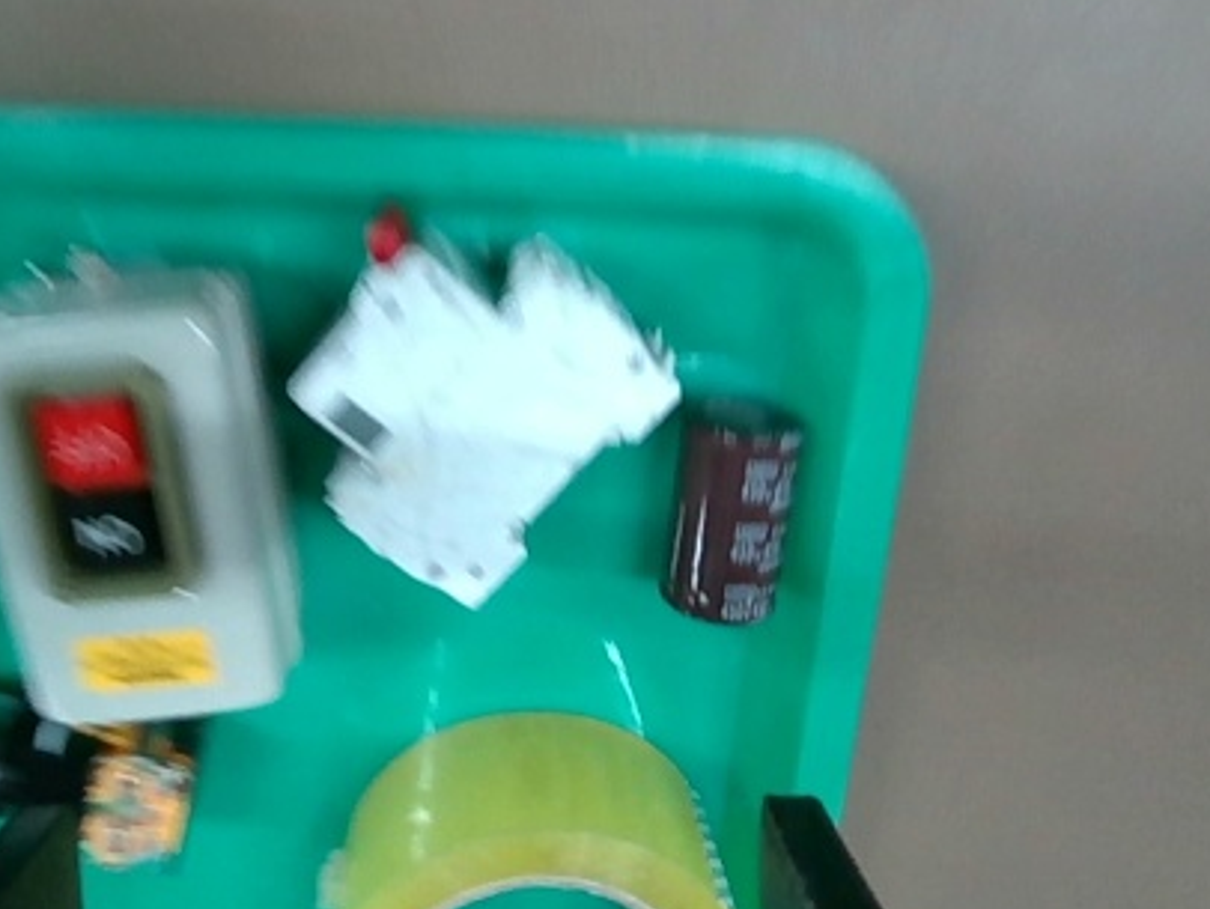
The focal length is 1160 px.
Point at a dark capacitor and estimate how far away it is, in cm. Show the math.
Pixel: (737, 442)
Edges: (718, 622), (748, 401)
Size in pixels = √((748 - 718)² + (622 - 401)²) = 223 px
Actual size ≈ 5.5 cm
Depth = focal length × actual size / size in pixels = 1160 × 5.5 / 223 = 28.6 cm
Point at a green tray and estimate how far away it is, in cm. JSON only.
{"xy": [776, 263], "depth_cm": 28.0}
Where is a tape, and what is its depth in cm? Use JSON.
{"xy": [526, 806], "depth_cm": 29.1}
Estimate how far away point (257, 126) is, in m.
0.250
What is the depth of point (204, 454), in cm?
24.3
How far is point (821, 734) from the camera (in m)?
0.299
